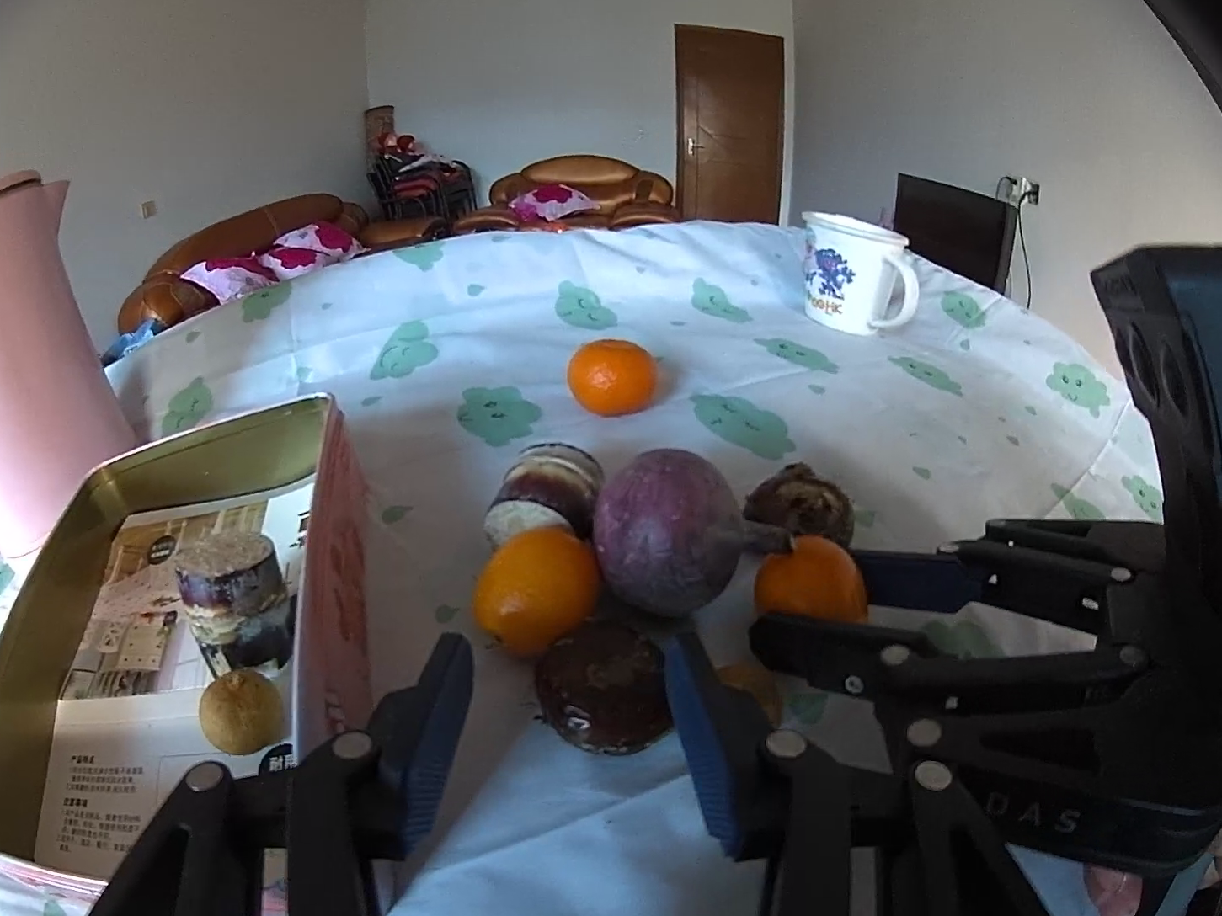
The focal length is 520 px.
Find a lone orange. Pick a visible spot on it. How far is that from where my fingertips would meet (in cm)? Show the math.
Where the fingertips would meet: pixel (565, 651), depth ≈ 13.1 cm
Lone orange: pixel (612, 378), depth ≈ 25.0 cm
Forward = object depth − fingertip depth = 25.0 − 13.1 = 11.9 cm
Right of the fingertips ≈ 2.4 cm
Down from the fingertips ≈ -10.4 cm
Total distance = √(forward² + right² + down²) = √(11.9² + 2.4² + (-10.4)²) = 16.0 cm
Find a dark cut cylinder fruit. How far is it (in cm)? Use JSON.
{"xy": [232, 599], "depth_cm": 13.1}
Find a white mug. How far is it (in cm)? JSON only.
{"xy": [855, 283], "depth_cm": 34.8}
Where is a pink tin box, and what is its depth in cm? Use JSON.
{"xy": [328, 531], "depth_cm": 15.0}
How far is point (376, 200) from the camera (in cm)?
350.7
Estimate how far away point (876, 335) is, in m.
0.377
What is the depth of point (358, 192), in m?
3.368
